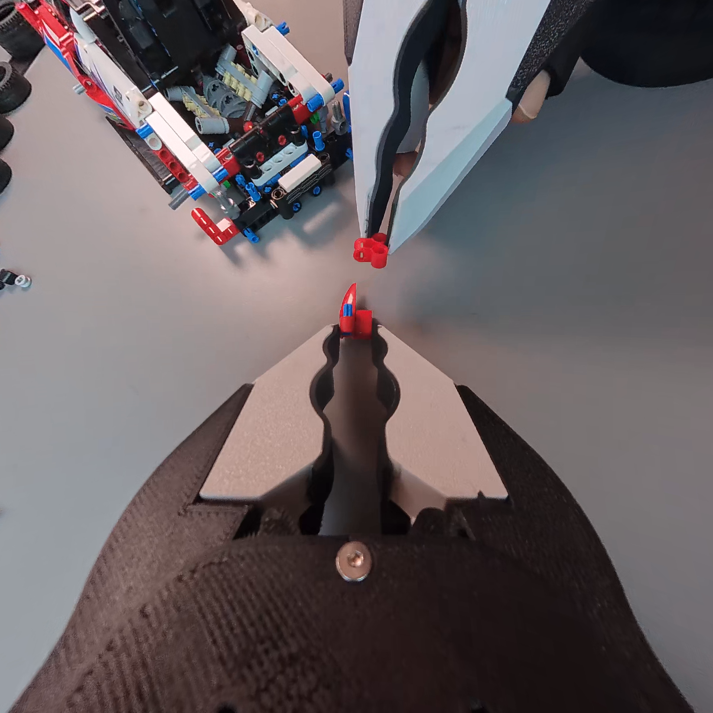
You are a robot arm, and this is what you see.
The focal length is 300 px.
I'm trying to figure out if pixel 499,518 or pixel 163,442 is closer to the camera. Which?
Pixel 499,518.
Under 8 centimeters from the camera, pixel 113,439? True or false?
False.
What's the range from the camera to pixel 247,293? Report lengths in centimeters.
17.5 centimeters.
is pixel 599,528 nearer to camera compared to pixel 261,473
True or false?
False.
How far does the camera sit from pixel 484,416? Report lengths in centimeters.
8.4 centimeters.
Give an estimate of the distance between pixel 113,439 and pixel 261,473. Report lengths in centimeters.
14.4 centimeters.
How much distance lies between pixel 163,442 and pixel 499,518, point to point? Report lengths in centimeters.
16.3 centimeters.
